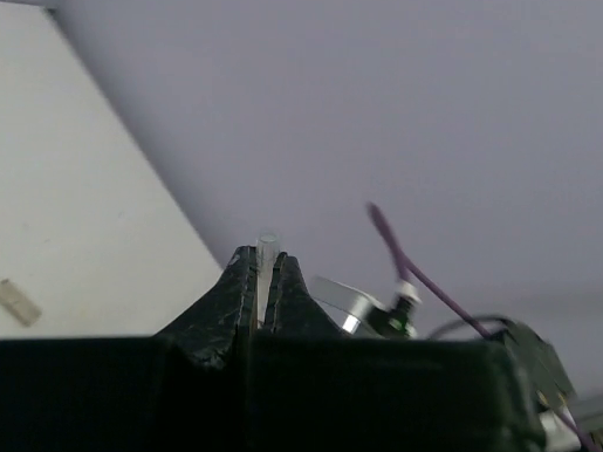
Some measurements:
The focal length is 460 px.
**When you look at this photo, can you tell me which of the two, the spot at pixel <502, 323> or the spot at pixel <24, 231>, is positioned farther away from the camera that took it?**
The spot at pixel <24, 231>.

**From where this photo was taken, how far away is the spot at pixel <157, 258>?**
68.1 cm.

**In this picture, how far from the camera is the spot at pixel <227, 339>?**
7.9 cm.

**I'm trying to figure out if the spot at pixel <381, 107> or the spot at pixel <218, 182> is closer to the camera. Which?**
The spot at pixel <381, 107>.

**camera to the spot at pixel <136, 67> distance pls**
75.8 cm.

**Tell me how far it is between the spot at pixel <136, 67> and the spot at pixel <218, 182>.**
23.7 cm.

